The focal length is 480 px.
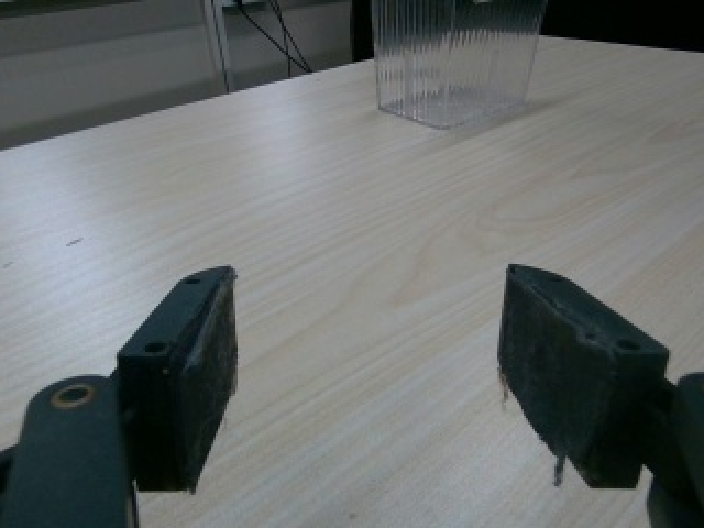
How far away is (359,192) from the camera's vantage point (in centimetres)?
28.0

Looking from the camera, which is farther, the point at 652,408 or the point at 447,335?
the point at 447,335

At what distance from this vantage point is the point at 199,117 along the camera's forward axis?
40.9 cm

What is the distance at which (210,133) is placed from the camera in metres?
0.38

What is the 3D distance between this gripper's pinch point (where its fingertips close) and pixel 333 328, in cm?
7.6

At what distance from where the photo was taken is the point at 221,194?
0.29m

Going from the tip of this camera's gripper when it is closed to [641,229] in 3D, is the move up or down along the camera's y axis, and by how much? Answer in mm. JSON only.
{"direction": "up", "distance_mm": 24}

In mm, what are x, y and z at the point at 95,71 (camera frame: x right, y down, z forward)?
(-680, -511, 1231)

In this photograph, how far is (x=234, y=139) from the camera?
361 mm

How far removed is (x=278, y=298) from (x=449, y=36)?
0.22 metres

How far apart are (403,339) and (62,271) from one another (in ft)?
0.55

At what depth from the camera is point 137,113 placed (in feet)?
4.45

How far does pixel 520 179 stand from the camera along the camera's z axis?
0.29m

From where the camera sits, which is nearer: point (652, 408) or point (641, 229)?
point (652, 408)

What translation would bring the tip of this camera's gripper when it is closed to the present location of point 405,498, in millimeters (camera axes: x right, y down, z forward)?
(10, 57, 17)

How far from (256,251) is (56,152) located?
232mm

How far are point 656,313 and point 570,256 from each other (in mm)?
44

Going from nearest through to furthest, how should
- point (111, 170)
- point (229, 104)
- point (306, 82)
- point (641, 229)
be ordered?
point (641, 229)
point (111, 170)
point (229, 104)
point (306, 82)

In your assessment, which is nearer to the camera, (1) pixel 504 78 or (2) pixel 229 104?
(1) pixel 504 78

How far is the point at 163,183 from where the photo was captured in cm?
30.3

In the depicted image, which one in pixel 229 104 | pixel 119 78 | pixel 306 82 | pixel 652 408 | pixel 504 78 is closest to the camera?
pixel 652 408

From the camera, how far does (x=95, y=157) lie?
34.6 centimetres

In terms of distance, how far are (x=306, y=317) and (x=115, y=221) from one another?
0.14m

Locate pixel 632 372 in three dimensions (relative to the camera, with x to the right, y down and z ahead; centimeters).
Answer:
(3.9, 1.5, 6.7)

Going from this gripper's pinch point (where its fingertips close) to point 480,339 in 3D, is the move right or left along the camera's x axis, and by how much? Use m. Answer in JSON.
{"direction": "right", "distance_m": 0.043}

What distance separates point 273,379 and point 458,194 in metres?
0.16

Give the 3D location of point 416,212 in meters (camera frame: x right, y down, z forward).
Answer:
(0.034, -0.028, 0.258)
